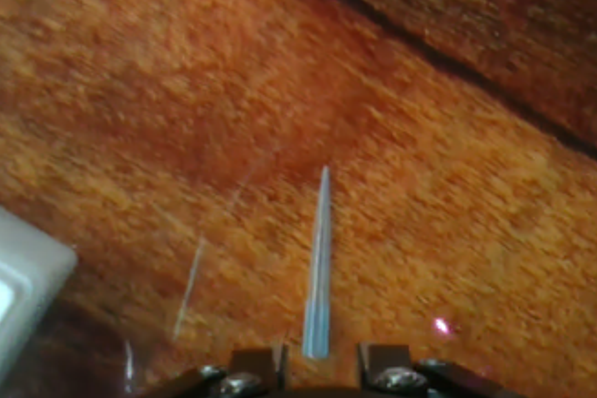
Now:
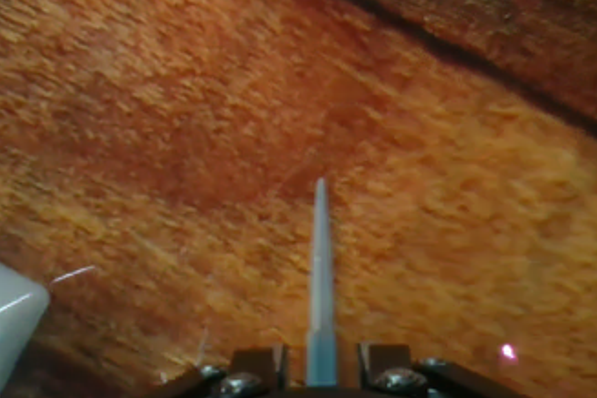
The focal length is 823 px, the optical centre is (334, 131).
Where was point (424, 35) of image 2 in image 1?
[424, 46]
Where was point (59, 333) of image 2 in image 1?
[85, 292]
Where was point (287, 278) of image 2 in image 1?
[290, 252]
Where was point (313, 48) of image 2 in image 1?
[325, 51]
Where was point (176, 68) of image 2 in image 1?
[201, 62]
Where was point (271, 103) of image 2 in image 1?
[285, 98]
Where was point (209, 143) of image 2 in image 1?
[227, 130]
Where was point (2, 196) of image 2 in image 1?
[39, 167]
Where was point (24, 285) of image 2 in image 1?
[60, 248]
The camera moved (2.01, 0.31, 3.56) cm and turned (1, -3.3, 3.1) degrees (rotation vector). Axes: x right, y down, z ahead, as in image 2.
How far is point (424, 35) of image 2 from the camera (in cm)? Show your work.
Match in image 1: (424, 46)
Lens distortion: small
Corrected for the turn = (424, 46) rotated by (-1, 3.3, -3.1) degrees = (468, 54)
Shift in x = 468 - 424 = 44 px
Pixels from centre = 468 - 334 = 134 px
Depth = (focal length * move right - pixels from centre * move ahead) / shift = (823 * 2.01 - 134 * 3.56) / 44 = (1654.23 - 477.04) / 44 = 1177.19 / 44 = 26.8 cm
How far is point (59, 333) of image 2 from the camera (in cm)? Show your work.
Match in image 1: (85, 292)
Lens distortion: small
Corrected for the turn = (85, 292) rotated by (-1, 3.3, -3.1) degrees = (144, 316)
Shift in x = 144 - 59 = 85 px
Pixels from centre = 144 - 334 = -190 px
Depth = (focal length * move right - pixels from centre * move ahead) / shift = (823 * 2.01 - (-190) * 3.56) / 85 = (1654.23 - (-676.4)) / 85 = 2330.63 / 85 = 27.4 cm
